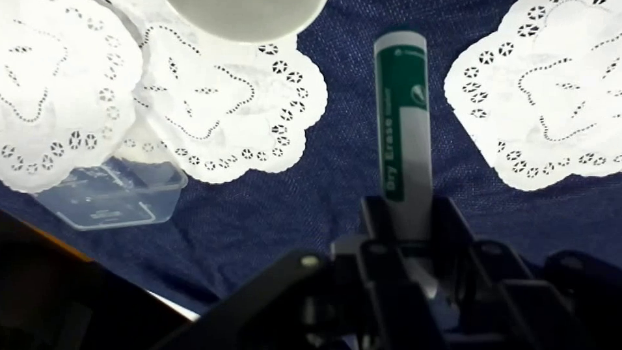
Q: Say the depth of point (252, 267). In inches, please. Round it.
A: Approx. 27 in.
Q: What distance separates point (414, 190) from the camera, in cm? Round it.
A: Approx. 16 cm.
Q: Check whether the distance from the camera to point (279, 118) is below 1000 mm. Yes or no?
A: Yes.
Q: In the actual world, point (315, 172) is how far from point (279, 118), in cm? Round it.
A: Approx. 9 cm.
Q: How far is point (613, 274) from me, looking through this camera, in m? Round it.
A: Approx. 0.11 m.
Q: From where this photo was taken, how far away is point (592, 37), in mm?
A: Approx. 361 mm.
